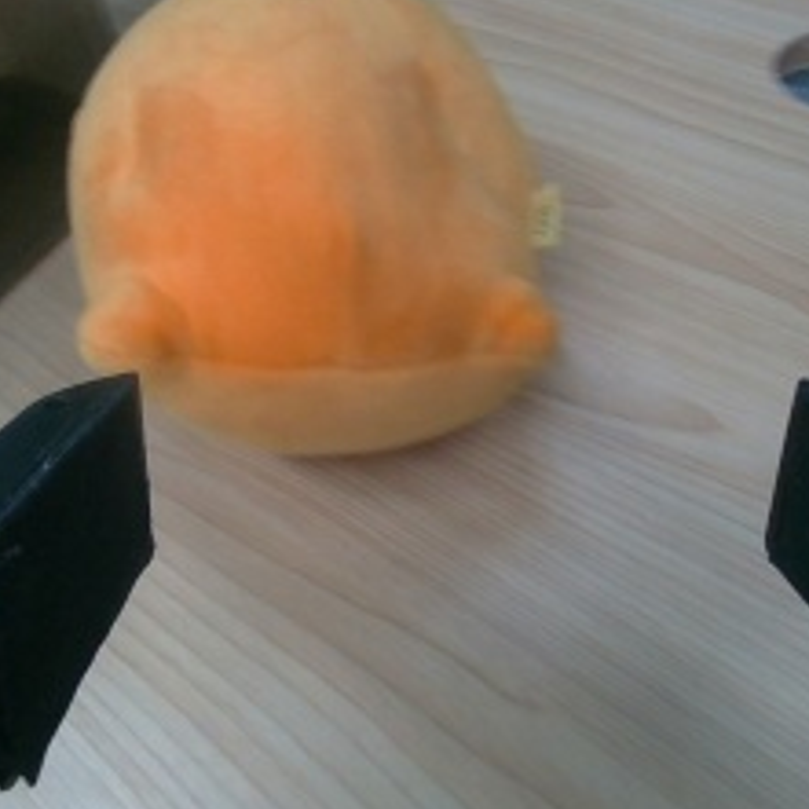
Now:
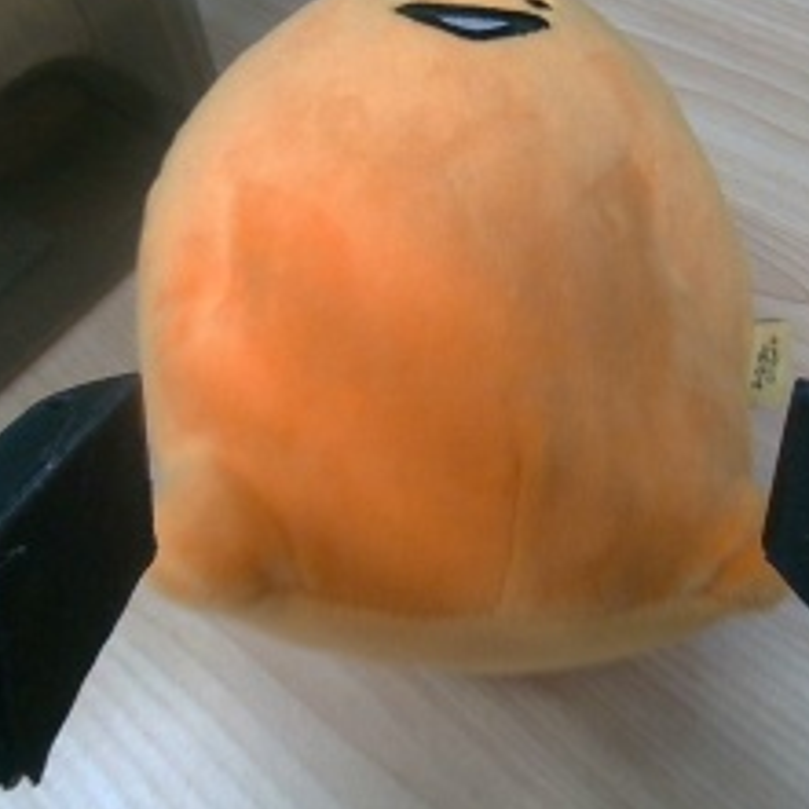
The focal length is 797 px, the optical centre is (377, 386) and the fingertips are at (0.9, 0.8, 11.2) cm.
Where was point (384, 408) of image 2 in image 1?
[244, 218]
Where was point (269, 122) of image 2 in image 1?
[157, 48]
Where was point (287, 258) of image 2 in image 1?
[173, 129]
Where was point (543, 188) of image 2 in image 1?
[348, 70]
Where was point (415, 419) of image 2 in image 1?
[265, 221]
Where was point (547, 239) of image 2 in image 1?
[351, 100]
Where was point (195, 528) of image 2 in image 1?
[119, 314]
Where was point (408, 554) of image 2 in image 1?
[268, 318]
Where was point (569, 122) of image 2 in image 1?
[370, 35]
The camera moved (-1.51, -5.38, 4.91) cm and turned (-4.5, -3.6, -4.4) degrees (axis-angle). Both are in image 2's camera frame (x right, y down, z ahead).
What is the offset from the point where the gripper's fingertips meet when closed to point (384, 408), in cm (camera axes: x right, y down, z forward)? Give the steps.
Match in image 1: (244, 218)
Lens distortion: small
Corrected for the turn = (244, 218) rotated by (4.5, 3.6, 4.4) degrees = (309, 145)
Shift in y = 145 - 408 = -263 px
Pixels from centre = 145 - 386 = -241 px
Depth = (focal length × move down - pixels from centre × move ahead) / shift = (797 × (-5.38) - (-241) × 4.91) / (-263) = (-4287.86 - (-1183.31)) / (-263) = -3104.55 / (-263) = 11.8 cm
Right of the camera = (x - centre x) × depth / focal length = (384 - 377) × 11.8 / 797 = 0.1 cm
Down from the camera = (y - centre y) × depth / focal length = (408 - 386) × 11.8 / 797 = 0.3 cm
Offset = (right, down, depth) - fingertips = (0.1, 0.3, 11.8) - (0.9, 0.8, 11.2) = (-0.8, -0.5, 0.6) cm
Between the fingers? maybe
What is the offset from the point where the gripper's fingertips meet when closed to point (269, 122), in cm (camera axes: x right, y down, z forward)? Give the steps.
Match in image 1: (157, 48)
Lens distortion: small
Corrected for the turn = (157, 48) rotated by (4.5, 3.6, 4.4) degrees = (232, -38)
Shift in y = -38 - 122 = -160 px
Pixels from centre = -38 - 386 = -424 px
Depth = (focal length × move down - pixels from centre × move ahead) / shift = (797 × (-5.38) - (-424) × 4.91) / (-160) = (-4287.86 - (-2081.84)) / (-160) = -2206.02 / (-160) = 13.8 cm
Right of the camera = (x - centre x) × depth / focal length = (269 - 377) × 13.8 / 797 = -1.9 cm
Down from the camera = (y - centre y) × depth / focal length = (122 - 386) × 13.8 / 797 = -4.6 cm
Offset = (right, down, depth) - fingertips = (-1.9, -4.6, 13.8) - (0.9, 0.8, 11.2) = (-2.8, -5.4, 2.6) cm
Between the fingers? no
